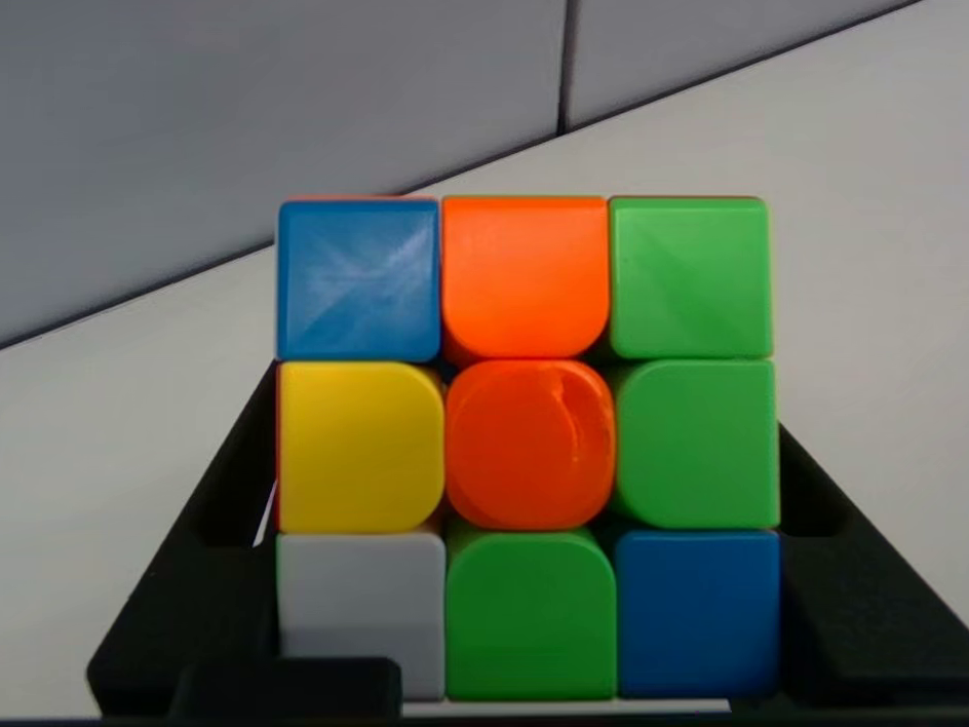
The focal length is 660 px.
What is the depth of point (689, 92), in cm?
22.9
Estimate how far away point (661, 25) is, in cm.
19.8
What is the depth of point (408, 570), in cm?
7.7
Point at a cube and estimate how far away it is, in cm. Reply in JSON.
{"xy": [356, 245], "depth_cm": 7.7}
